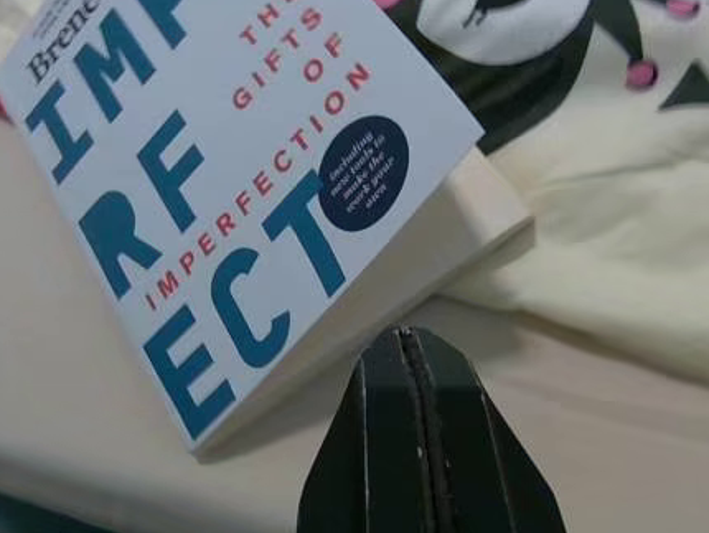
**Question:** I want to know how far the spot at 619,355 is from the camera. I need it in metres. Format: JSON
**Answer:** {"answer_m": 0.227}

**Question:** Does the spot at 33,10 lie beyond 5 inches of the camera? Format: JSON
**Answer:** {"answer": true}

